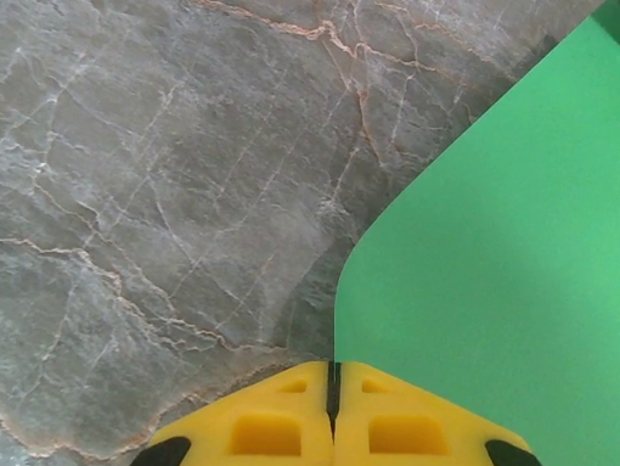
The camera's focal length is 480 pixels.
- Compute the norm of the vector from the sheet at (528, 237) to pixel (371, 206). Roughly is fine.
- 5 centimetres
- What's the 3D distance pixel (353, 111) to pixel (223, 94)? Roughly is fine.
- 4 centimetres
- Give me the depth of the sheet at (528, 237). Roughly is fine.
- 13 centimetres
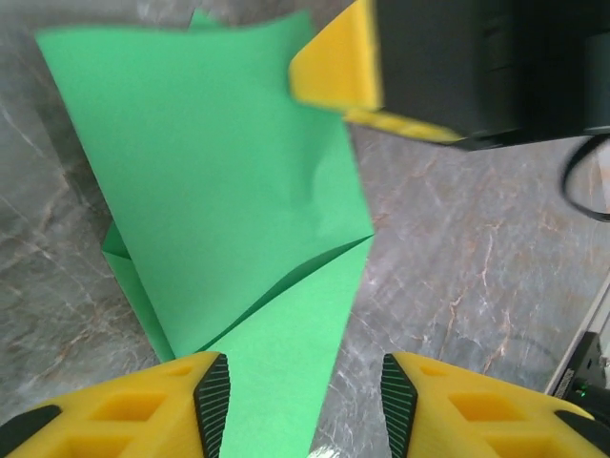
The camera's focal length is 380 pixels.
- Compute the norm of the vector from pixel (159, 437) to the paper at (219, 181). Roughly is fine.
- 10 centimetres
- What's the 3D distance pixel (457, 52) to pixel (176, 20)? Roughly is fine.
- 10 centimetres
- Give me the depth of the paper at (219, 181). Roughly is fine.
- 14 centimetres
